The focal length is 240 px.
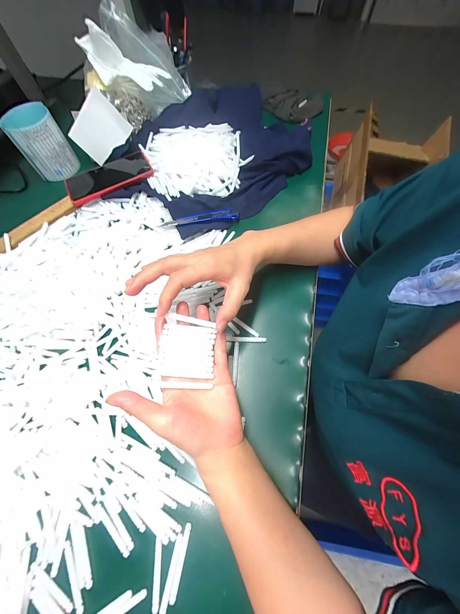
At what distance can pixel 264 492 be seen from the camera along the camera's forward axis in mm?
223

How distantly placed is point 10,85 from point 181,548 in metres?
1.014

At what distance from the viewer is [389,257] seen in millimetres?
236

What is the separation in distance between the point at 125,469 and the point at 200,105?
67.4 cm

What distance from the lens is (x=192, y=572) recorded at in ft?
0.777

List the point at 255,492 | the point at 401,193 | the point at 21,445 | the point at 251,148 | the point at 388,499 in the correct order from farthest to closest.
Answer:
the point at 251,148 → the point at 21,445 → the point at 401,193 → the point at 255,492 → the point at 388,499

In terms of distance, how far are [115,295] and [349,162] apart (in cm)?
67.1

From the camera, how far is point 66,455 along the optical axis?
0.919 feet

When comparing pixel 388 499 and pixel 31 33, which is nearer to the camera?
pixel 388 499

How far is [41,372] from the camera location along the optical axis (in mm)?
324

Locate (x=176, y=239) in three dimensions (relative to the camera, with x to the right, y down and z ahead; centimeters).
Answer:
(-9.3, -11.8, 41.9)

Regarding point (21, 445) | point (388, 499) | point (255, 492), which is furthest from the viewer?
point (21, 445)

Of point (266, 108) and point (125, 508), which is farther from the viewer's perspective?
point (266, 108)

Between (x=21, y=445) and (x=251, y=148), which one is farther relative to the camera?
(x=251, y=148)

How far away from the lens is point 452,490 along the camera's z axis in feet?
0.482

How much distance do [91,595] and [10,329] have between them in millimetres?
335

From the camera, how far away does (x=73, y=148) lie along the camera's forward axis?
0.508 metres

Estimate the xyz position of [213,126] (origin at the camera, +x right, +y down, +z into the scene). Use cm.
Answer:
(-3.6, -39.7, 52.8)

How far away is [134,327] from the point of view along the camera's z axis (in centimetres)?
35.3

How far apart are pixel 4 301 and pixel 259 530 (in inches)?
17.65

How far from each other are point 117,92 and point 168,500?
2.218 feet

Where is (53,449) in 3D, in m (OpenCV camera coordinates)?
(-0.209, 0.168, 0.283)

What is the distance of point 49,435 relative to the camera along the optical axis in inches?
11.41
